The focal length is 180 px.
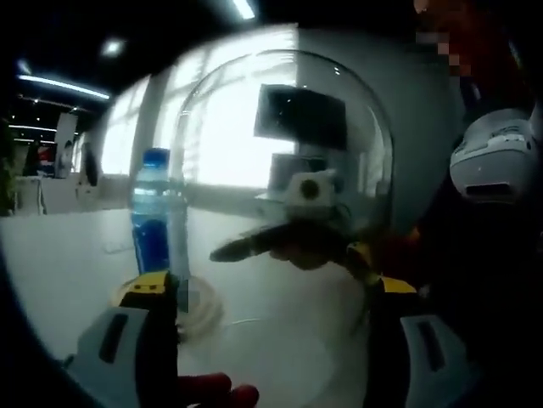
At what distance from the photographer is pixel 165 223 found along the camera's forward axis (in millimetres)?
177

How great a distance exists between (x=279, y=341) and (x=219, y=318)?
0.090m

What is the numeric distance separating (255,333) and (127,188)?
2467 mm

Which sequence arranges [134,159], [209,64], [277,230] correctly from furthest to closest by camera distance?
[134,159], [209,64], [277,230]

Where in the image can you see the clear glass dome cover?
[284, 178]

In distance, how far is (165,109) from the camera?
5.998ft

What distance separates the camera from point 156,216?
0.171m

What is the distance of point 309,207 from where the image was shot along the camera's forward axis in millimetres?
245

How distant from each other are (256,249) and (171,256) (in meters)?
0.108

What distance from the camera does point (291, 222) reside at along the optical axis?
243 mm

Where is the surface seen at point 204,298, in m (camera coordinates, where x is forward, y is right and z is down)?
(0.223, -0.108, 0.151)

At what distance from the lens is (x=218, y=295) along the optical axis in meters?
0.260

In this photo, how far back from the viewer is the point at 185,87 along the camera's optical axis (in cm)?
172.2

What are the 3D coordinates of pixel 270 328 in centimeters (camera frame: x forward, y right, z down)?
(19.3, -0.8, 17.3)

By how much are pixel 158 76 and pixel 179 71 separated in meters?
0.588

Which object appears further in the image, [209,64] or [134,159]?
[134,159]

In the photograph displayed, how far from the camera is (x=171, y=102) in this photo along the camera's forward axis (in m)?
1.789

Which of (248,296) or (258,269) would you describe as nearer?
(248,296)
